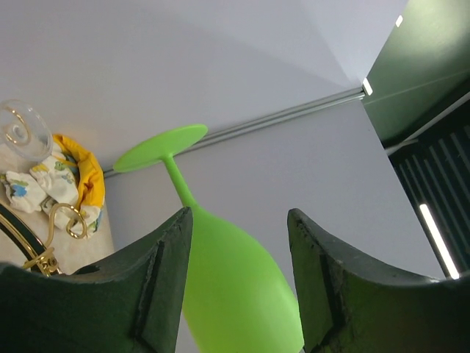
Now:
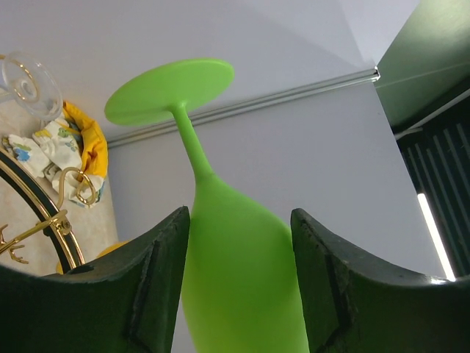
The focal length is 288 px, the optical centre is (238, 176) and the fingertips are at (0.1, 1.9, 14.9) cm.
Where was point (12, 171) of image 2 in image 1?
[0, 215]
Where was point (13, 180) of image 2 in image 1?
[2, 223]
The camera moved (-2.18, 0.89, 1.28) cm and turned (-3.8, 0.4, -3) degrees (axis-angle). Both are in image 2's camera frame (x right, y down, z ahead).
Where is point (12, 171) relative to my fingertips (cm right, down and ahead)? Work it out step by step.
In image 1: (0, 215)
Lens distortion: small
Without the rotation = (0, 215) rotated by (3.8, -0.4, 3) degrees = (-3, 183)
Parallax in x = -3 - 12 = -15 px
Pixels from centre = -3 - 238 = -241 px
Depth = (focal length · move right - pixels from centre · move ahead) / parallax = (288 · (-2.18) - (-241) · 1.28) / (-15) = (-627.84 - (-308.48)) / (-15) = -319.36 / (-15) = 21.3 cm
Right of the camera ≈ -17.0 cm
Down from the camera ≈ -0.4 cm
Offset = (right, down, depth) - fingertips = (-17.0, -0.4, 21.3) - (0.1, 1.9, 14.9) = (-17.1, -2.3, 6.4) cm
Is that point where the fingertips would close? no
